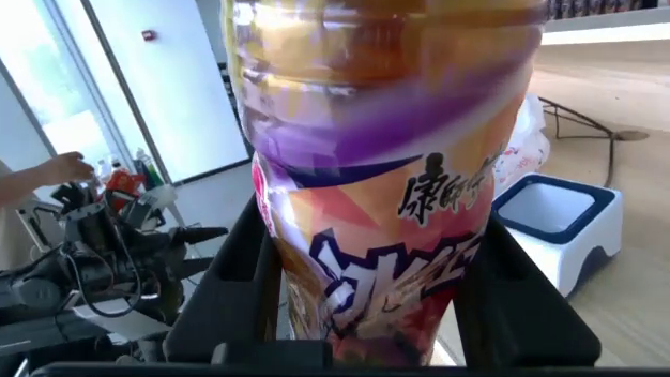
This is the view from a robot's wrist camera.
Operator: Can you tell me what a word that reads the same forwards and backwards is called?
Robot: A palindrome
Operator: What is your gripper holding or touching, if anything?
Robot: A drink bottle with a colourful label
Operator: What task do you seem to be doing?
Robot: You seem to be picking up or moving a bottled drink.
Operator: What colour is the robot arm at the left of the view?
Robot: Black
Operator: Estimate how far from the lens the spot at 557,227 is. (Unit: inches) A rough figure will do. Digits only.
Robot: 13
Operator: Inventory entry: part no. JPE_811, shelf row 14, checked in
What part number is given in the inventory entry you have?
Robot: The part number is JPE_811.
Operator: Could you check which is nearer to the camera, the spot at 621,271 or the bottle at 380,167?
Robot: bottle at 380,167
